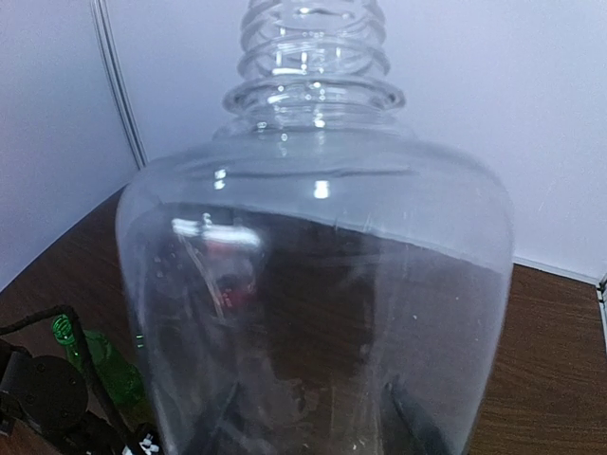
**left or right: which way must the green cap at (x=62, y=327) shift to be centred horizontally in the frame?**
right

**Answer left or right: which side of the green bottle at (x=120, y=378) is the hand on in the photo?**
right

**With a forward move of 0.2 m, do the fingertips end up short of where they'd be level with the green bottle at (x=120, y=378)?**
nope

